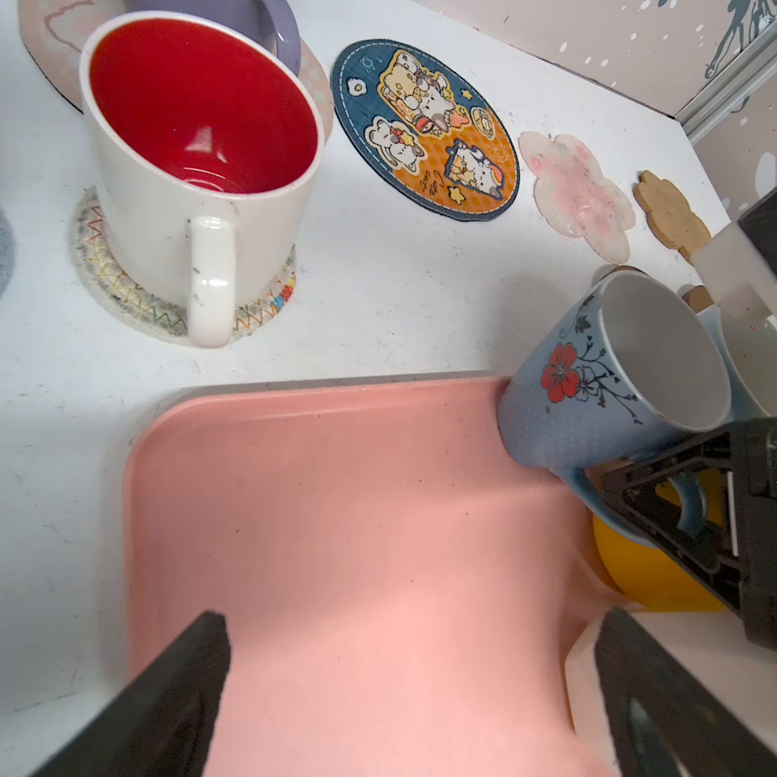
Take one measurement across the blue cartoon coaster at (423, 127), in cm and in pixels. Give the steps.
Actual size ≈ 17.7 cm
Edge pixels: (336, 59), (512, 200)
Size in pixels = √((512 - 336)² + (200 - 59)²) = 226 px
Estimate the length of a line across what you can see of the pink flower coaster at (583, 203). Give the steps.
Actual size ≈ 15.7 cm
Edge pixels: (525, 132), (627, 259)
Size in pixels = √((627 - 525)² + (259 - 132)²) = 163 px
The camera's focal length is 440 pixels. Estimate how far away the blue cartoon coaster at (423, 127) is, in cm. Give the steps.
Distance = focal length × actual size / size in pixels = 440 × 17.7 / 226 = 34.5 cm
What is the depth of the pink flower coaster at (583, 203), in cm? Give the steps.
Distance = focal length × actual size / size in pixels = 440 × 15.7 / 163 = 42.4 cm
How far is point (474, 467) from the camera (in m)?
0.260
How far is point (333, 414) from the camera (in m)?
0.230
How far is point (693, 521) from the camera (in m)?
0.190
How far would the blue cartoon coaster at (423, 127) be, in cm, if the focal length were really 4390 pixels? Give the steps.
Distance = focal length × actual size / size in pixels = 4390 × 17.7 / 226 = 343.8 cm
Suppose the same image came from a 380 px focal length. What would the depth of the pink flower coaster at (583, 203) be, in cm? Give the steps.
Distance = focal length × actual size / size in pixels = 380 × 15.7 / 163 = 36.6 cm
